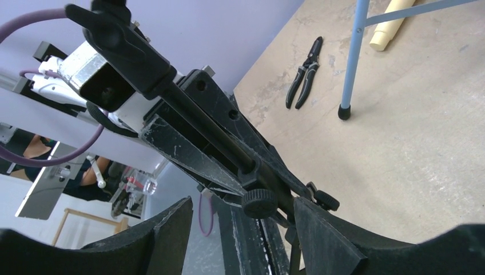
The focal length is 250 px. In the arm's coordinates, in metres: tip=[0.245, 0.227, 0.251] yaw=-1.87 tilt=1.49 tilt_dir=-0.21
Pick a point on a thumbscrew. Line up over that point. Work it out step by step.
Thumbscrew: pixel (258, 201)
Spot straight below the gripper: (245, 202)
Error right in the image ≈ 0.008 m
Error up in the image ≈ -0.001 m
Image right, in the arm's axes = (cos(yaw), sin(yaw)) = (cos(-1.87), sin(-1.87)) = (-0.295, -0.956)
Image up, in the arm's axes = (-sin(yaw), cos(yaw)) = (0.956, -0.295)
Move = error right × image right + error up × image up = 0.008 × (-0.295, -0.956) + (-0.001) × (0.956, -0.295) = (-0.003, -0.007) m
New position = tip + move = (0.245, 0.227) + (-0.003, -0.007) = (0.242, 0.220) m
Length of the move = √((-0.003)² + (-0.007)²) = 0.008 m
Lined up already (within 0.02 m)? 0.008 < 0.02, so yes
